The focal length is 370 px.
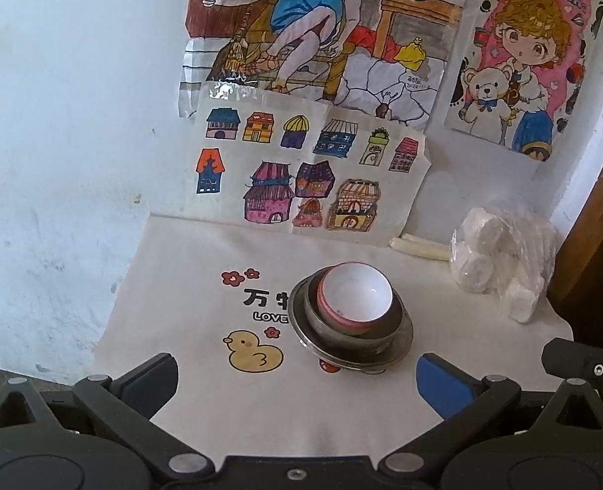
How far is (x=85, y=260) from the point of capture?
2.053 feet

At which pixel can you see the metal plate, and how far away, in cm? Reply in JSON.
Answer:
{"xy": [350, 356], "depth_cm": 40.3}

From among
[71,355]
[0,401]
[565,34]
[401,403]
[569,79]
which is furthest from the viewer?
[71,355]

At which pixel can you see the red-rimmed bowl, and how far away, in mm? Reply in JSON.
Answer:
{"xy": [354, 299], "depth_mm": 428}

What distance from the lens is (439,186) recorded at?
23.63 inches

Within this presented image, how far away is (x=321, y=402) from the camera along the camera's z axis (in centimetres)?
37.8

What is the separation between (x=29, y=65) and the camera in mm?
400

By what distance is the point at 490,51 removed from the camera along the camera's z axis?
0.460 meters

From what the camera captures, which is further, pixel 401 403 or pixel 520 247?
pixel 520 247

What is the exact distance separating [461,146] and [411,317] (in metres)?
0.292

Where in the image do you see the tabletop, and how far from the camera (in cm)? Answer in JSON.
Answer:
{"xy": [194, 262], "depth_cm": 51.7}

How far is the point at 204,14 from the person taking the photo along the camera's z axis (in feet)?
1.331

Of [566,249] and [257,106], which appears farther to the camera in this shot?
[566,249]

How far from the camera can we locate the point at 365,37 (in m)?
0.451

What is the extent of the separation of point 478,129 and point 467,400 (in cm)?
55.9

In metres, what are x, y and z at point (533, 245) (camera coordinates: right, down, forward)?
(0.390, -0.005, 0.532)

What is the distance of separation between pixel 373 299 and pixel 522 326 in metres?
0.329

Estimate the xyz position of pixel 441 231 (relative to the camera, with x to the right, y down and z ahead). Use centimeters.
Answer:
(26.2, -2.8, 65.6)

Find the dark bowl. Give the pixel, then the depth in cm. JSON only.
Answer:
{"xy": [360, 329], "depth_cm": 40.2}

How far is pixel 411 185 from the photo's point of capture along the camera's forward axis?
0.597 m

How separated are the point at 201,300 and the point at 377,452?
285 millimetres
